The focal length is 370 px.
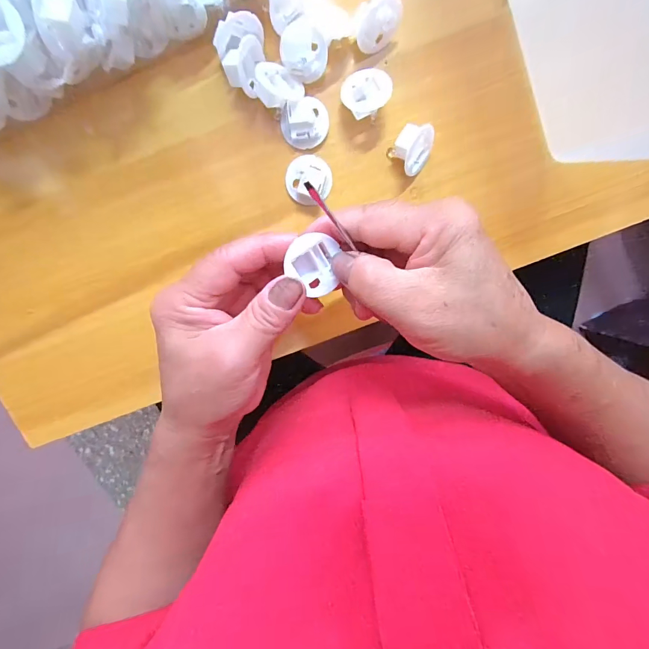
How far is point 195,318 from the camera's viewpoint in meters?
0.19

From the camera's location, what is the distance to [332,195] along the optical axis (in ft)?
0.90

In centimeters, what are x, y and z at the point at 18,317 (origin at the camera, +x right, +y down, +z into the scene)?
(-24.0, -0.5, 29.1)

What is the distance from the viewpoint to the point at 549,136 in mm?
293

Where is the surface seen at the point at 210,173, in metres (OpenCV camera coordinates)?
(-0.085, -0.113, 0.278)

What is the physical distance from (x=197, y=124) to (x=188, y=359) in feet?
0.60

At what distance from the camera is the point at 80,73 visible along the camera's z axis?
0.752 feet

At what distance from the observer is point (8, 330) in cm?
29.3

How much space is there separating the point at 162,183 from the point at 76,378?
0.17 meters

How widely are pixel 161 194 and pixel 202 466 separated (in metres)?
0.20

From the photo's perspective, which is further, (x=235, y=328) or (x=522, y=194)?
(x=522, y=194)

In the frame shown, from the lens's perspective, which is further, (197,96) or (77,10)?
(197,96)

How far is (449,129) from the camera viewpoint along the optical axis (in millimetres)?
270

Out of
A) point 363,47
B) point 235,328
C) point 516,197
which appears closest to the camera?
point 235,328

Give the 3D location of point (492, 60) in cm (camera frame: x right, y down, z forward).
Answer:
(11.7, -18.4, 25.9)

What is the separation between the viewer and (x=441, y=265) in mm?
164

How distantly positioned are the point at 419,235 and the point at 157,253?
21.5cm

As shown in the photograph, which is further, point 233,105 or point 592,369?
point 233,105

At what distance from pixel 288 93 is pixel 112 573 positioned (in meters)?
0.34

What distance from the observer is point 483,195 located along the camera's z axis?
0.910 ft

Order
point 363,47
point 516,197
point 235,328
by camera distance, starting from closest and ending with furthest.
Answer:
point 235,328 → point 363,47 → point 516,197

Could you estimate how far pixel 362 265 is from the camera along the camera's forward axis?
177 mm

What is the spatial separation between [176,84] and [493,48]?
0.22m
